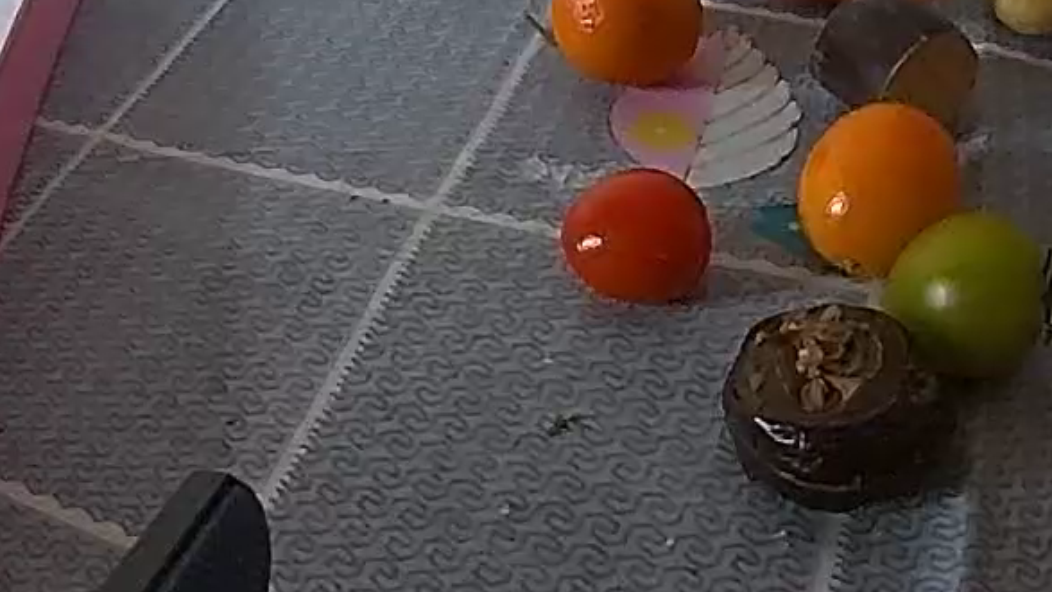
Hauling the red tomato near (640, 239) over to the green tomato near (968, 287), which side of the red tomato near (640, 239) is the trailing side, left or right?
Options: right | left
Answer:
left
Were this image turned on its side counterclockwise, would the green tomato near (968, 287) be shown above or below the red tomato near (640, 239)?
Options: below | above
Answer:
above
